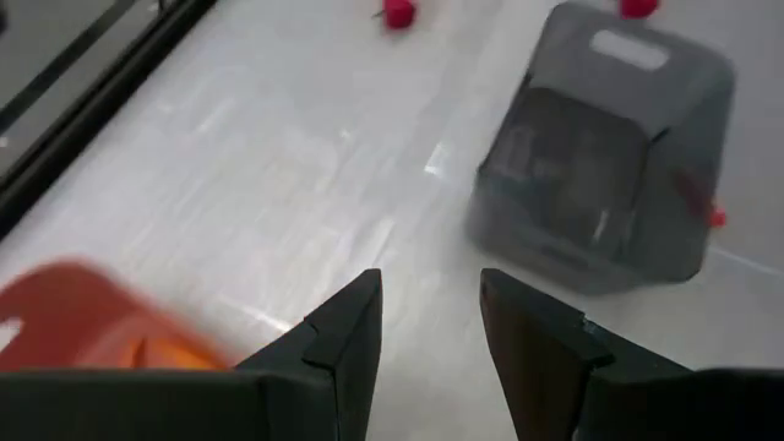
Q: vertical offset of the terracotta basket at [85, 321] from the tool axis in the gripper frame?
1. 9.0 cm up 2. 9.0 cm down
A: 2. 9.0 cm down
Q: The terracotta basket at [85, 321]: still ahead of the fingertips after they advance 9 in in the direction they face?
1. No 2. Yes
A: 1. No
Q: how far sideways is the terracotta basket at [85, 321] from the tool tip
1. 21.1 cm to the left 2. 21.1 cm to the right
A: 1. 21.1 cm to the left
